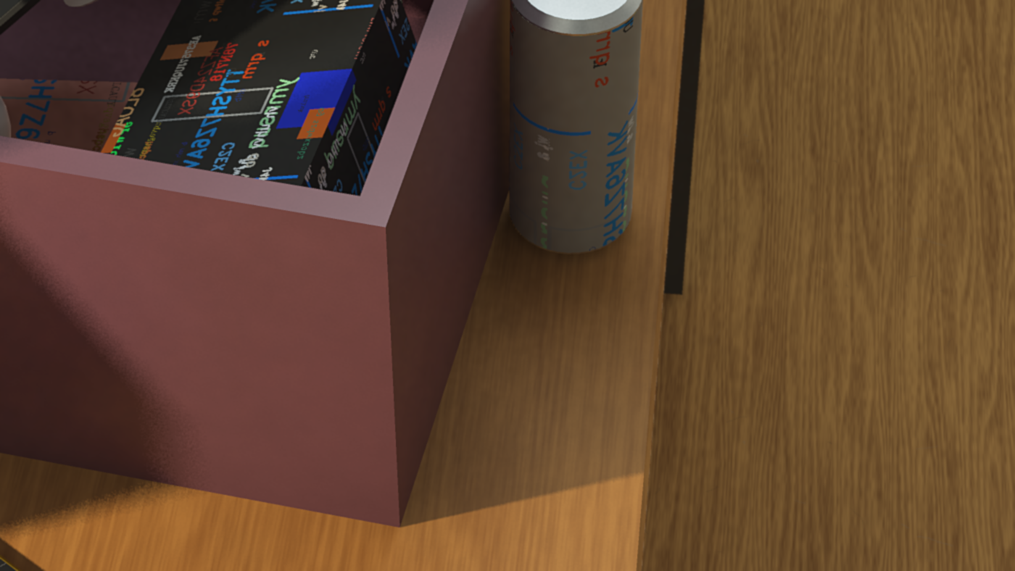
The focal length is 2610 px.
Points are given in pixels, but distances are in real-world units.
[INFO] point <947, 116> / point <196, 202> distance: 1426 millimeters.
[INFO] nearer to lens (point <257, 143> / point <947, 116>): Point <257, 143>.
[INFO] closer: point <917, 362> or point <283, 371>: Point <283, 371>.
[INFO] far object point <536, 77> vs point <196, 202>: Point <536, 77>.
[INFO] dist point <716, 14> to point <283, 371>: 1420 millimeters.
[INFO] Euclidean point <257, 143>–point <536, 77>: 118 millimeters.
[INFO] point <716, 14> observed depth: 2331 millimeters.
